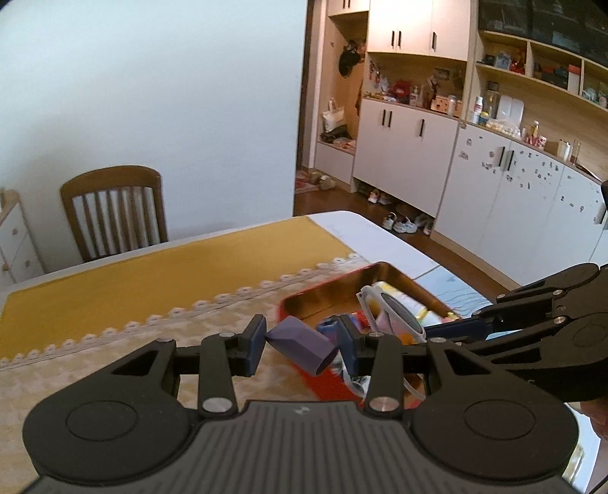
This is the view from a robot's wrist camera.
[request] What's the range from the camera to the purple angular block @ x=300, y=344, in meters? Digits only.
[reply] 0.12
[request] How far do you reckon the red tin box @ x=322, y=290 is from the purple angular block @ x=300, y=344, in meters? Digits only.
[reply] 0.23
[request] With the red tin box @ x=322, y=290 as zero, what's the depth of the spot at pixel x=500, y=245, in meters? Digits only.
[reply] 1.25
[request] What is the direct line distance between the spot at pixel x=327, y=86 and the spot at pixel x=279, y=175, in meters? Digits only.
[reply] 1.97
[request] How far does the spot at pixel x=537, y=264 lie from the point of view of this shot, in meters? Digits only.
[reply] 1.39
